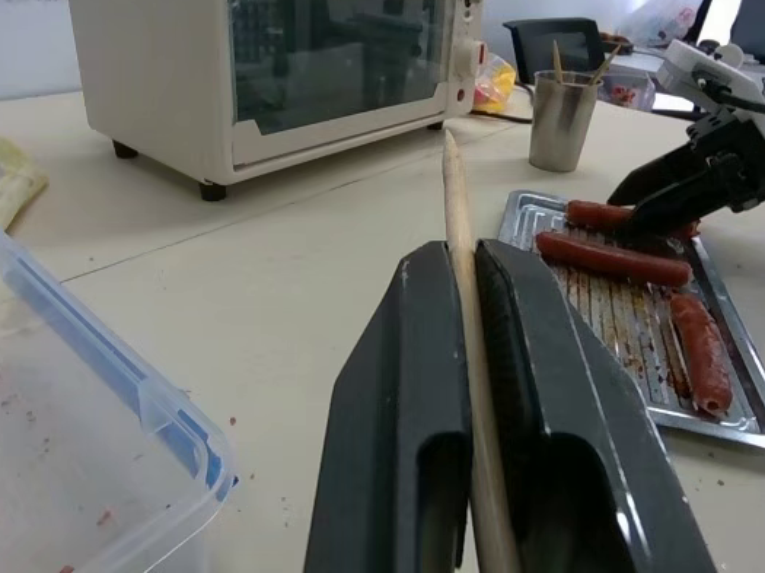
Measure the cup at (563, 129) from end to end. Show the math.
True span ≈ 9.9 cm
Endpoints: (560, 170), (568, 71)
Span in the image = sqrt((568 - 560)^2 + (170 - 71)^2) = 99 px
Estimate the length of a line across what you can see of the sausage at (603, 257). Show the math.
True span ≈ 9.4 cm
Endpoints: (536, 242), (689, 278)
Span in the image = sqrt((689 - 536)^2 + (278 - 242)^2) = 157 px
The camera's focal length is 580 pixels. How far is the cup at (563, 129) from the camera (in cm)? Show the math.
Depth = focal length * true span / span in the image = 580 * 9.9 / 99 = 58.0 cm
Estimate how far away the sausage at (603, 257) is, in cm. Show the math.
Depth = focal length * true span / span in the image = 580 * 9.4 / 157 = 34.7 cm
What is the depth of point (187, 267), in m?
0.337
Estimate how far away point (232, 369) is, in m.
0.257
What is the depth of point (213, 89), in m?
0.385
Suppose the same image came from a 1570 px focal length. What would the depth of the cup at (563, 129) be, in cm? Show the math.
Depth = focal length * true span / span in the image = 1570 * 9.9 / 99 = 157.0 cm
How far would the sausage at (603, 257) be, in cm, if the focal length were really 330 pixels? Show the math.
Depth = focal length * true span / span in the image = 330 * 9.4 / 157 = 19.8 cm
